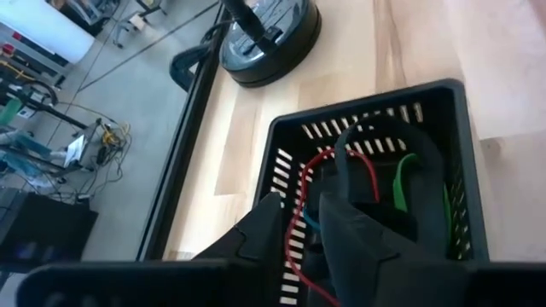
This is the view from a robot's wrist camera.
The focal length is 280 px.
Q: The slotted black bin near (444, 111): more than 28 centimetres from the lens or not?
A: No.
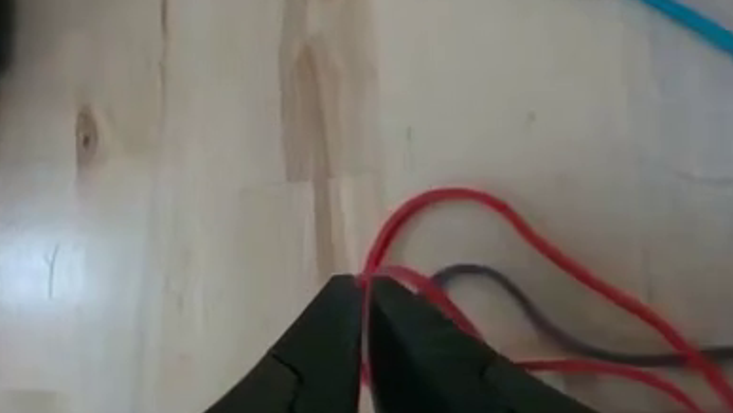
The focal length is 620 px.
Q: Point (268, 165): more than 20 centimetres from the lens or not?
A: No.
